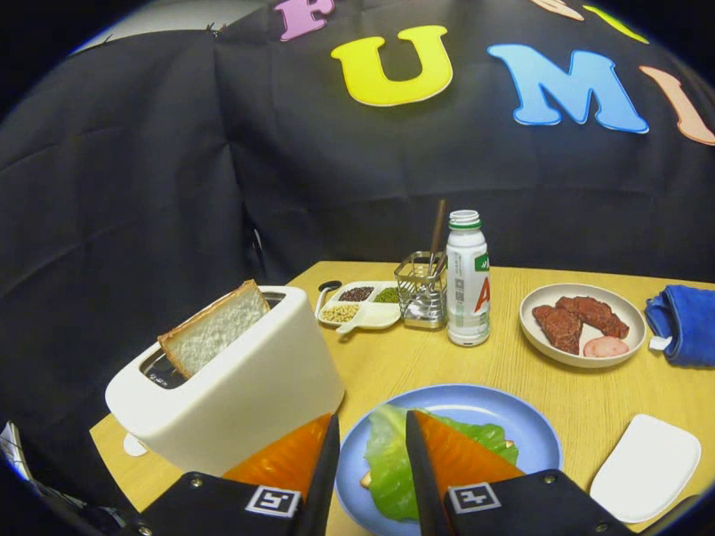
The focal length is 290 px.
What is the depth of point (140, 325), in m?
0.614
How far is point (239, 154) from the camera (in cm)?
74.9
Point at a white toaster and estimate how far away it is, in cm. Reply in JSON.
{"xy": [240, 388], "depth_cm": 17.9}
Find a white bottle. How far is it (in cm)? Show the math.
Position in the image: (467, 281)
Endpoints: (445, 278), (489, 278)
Size in pixels = 489 - 445 = 44 px
Real size: about 5.7 cm
Distance from the camera = focal length * real size / size in pixels = 290 * 5.7 / 44 = 37.6 cm
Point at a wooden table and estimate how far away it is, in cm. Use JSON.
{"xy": [598, 388], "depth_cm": 24.9}
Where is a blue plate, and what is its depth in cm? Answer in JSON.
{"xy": [500, 415], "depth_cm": 25.1}
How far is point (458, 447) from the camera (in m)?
0.100
